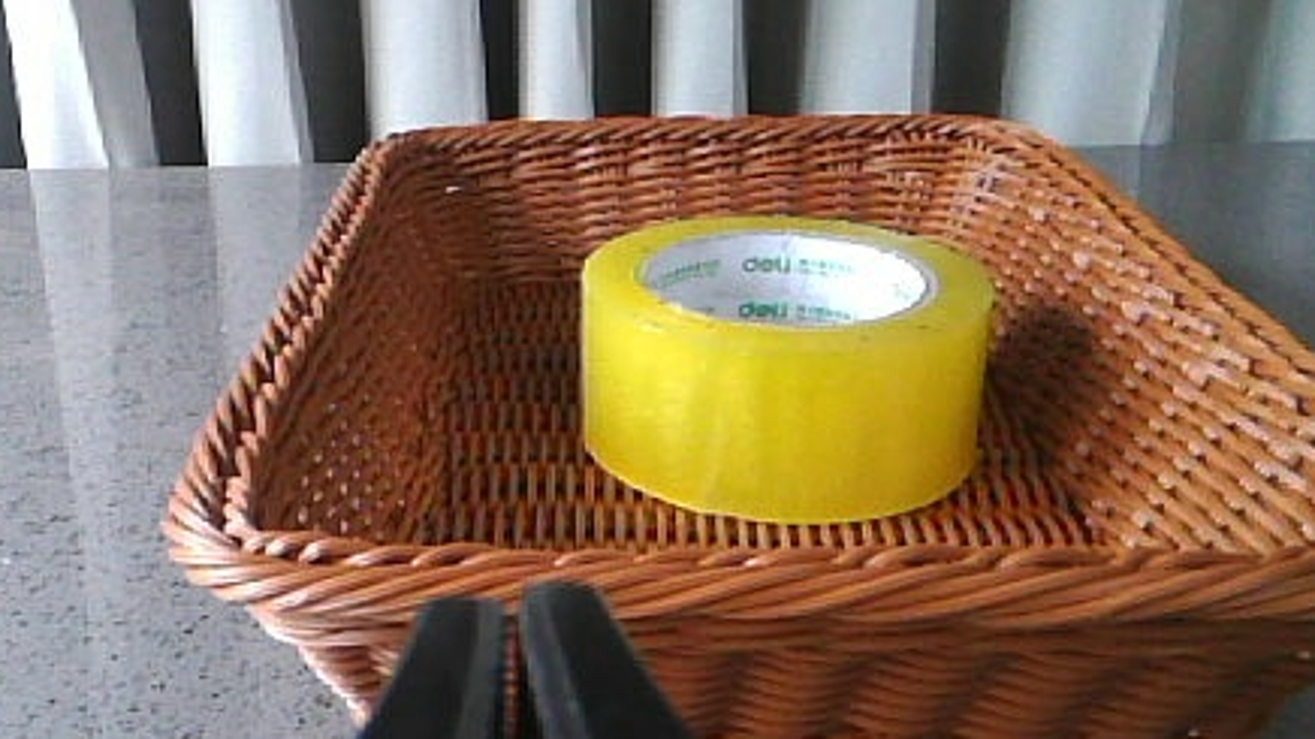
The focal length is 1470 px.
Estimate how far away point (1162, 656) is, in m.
0.266
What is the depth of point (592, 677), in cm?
9.3
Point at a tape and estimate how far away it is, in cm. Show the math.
Position in the image: (782, 366)
Edges: (583, 369), (981, 369)
Apparent size = 981 - 583 = 398 px
True size ≈ 10.4 cm
Depth = focal length * true size / apparent size = 1470 * 10.4 / 398 = 38.4 cm
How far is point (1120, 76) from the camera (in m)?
0.757
